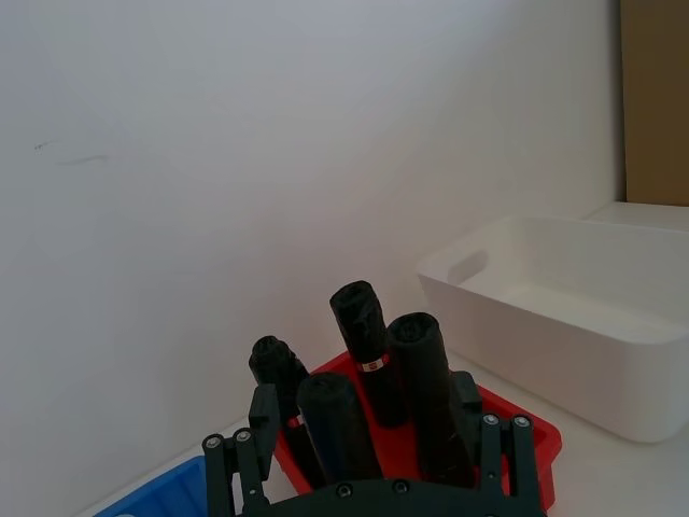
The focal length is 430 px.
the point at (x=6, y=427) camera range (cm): 41
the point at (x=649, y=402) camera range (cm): 33
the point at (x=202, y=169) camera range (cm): 46
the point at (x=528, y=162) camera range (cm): 71
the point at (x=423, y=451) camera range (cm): 35
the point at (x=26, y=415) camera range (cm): 41
